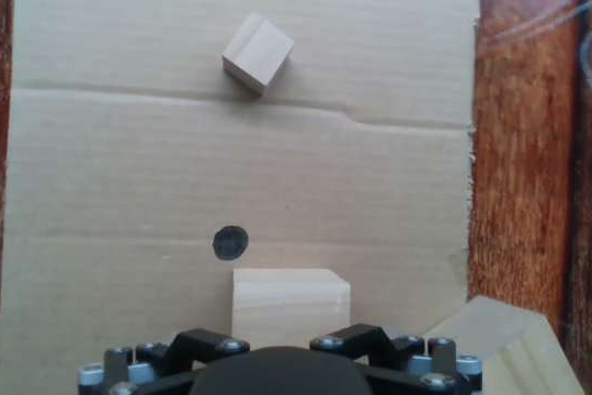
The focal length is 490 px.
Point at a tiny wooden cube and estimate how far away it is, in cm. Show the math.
Pixel: (257, 53)
Opposite edges: (234, 37), (279, 68)
Size in pixels = sqrt((279 - 234)^2 + (68 - 37)^2) = 55 px
Physical size ≈ 3.0 cm
Distance from the camera = focal length * physical size / size in pixels = 490 * 3.0 / 55 = 26.7 cm
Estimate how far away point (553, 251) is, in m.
0.34
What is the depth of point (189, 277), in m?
0.30
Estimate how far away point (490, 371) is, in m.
0.27
